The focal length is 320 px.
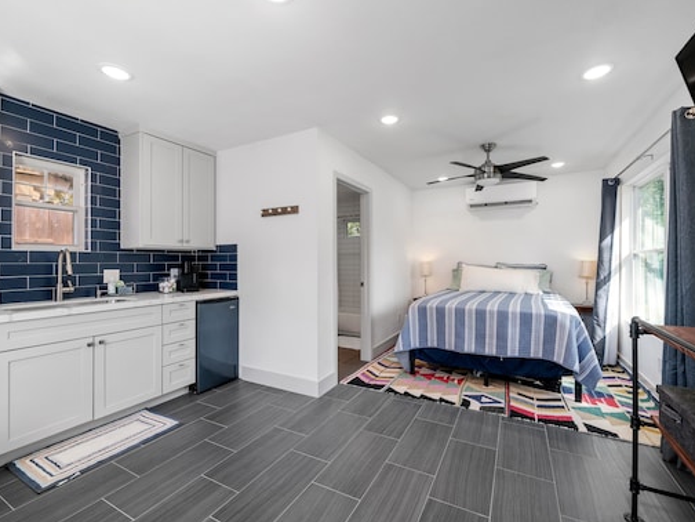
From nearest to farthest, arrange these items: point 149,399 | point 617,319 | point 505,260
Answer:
point 149,399 < point 617,319 < point 505,260

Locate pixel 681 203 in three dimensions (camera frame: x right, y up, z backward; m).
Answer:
(2.13, 0.36, -1.94)

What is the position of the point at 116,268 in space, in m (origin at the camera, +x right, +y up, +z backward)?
(-2.19, -0.08, -3.11)

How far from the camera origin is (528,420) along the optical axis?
238 cm

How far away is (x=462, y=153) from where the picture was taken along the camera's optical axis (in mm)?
3728

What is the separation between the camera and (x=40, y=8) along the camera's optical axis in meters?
1.66

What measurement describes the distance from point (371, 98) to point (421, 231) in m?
3.39

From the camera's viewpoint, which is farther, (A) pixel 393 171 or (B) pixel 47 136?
(A) pixel 393 171

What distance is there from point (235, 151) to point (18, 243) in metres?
1.94

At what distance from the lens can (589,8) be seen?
5.10 feet

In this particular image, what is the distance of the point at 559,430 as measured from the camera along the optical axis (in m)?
2.23

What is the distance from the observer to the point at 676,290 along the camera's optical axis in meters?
1.98

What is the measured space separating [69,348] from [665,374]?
395 cm

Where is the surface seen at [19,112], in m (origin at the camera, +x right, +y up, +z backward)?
(-2.47, 1.11, -2.54)

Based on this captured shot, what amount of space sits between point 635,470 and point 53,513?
2.84 meters

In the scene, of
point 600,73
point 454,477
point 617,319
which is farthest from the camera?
point 617,319

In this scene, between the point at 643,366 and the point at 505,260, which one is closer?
the point at 643,366

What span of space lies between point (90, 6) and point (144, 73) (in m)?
0.55

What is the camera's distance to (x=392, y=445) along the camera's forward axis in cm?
211

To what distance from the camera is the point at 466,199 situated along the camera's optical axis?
5.11 m

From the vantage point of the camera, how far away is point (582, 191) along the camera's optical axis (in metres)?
4.52

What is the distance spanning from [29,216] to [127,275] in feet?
2.73

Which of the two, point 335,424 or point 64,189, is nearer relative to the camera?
point 335,424
